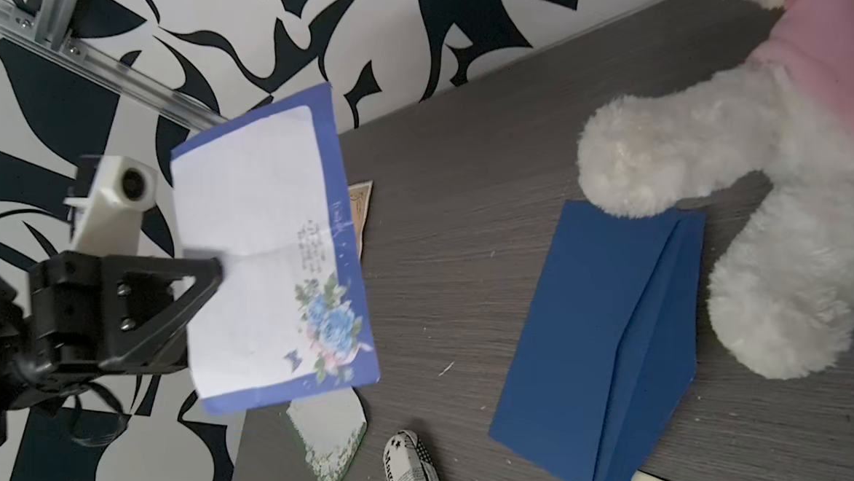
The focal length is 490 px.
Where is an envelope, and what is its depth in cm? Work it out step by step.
Pixel: (602, 370)
Edge pixels: (528, 316), (694, 372)
Apparent size = sqrt((694 - 528)^2 + (372 - 316)^2) = 175 px
True size: about 14.6 cm
Depth = focal length * true size / apparent size = 490 * 14.6 / 175 = 40.9 cm
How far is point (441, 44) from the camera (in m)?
0.59
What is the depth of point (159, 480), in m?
0.80
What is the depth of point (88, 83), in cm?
74.7
